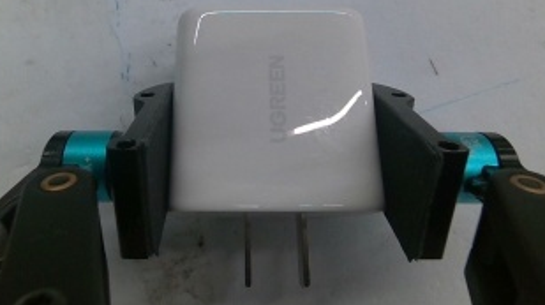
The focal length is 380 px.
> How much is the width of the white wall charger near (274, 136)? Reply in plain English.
A grasp on the white wall charger near (274, 136) requires a jaw opening of about 41 millimeters.
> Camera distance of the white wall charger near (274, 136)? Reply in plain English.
From where the picture was taken, the white wall charger near (274, 136) is about 76 millimeters away.
